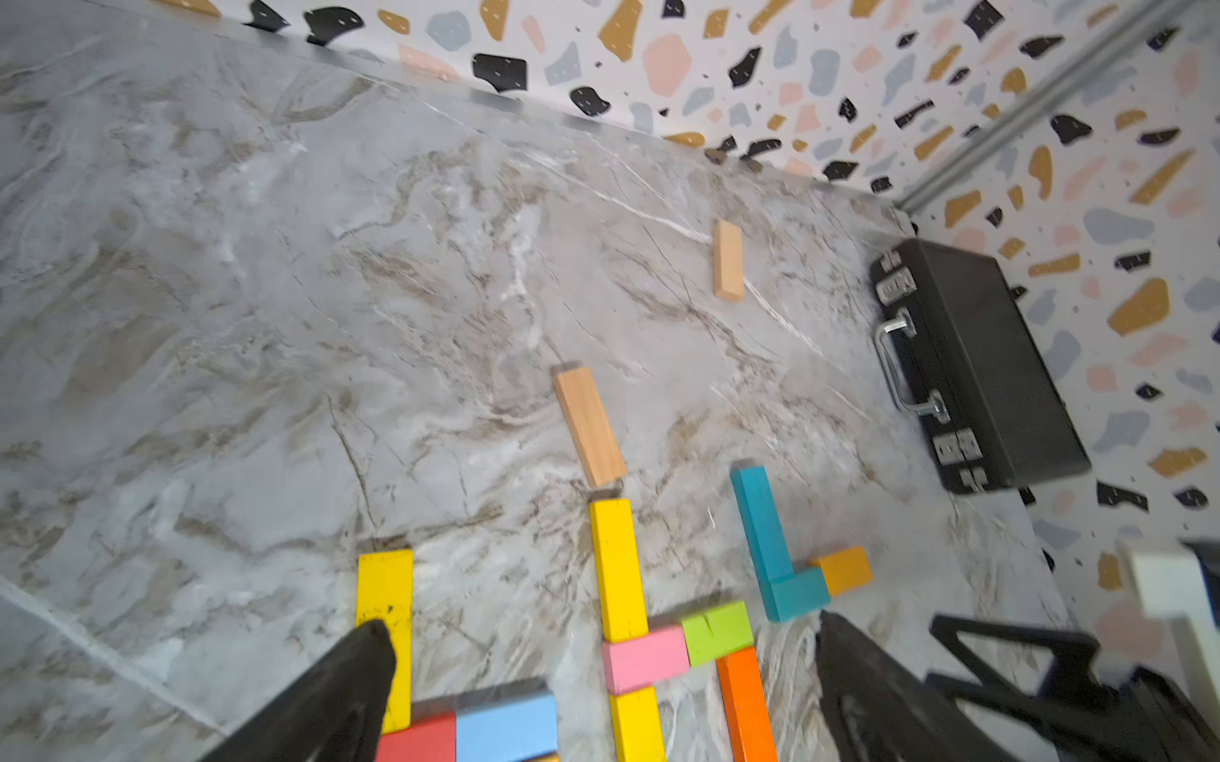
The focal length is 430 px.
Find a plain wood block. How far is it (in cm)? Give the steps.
Position in the image: (582, 406)
Edges: (569, 370), (610, 483)
Span in the image = √((610 − 569)² + (483 − 370)²) = 120 px
True span ≈ 8.9 cm
Depth = focal length × true span / span in the image = 430 × 8.9 / 120 = 31.9 cm
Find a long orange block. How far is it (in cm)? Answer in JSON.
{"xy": [747, 715], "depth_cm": 31.2}
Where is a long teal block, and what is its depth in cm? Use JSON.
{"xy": [756, 503], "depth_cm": 37.5}
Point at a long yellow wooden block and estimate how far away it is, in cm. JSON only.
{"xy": [633, 707], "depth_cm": 28.4}
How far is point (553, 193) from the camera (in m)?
0.418
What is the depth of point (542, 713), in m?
0.264
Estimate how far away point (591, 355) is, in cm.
37.4
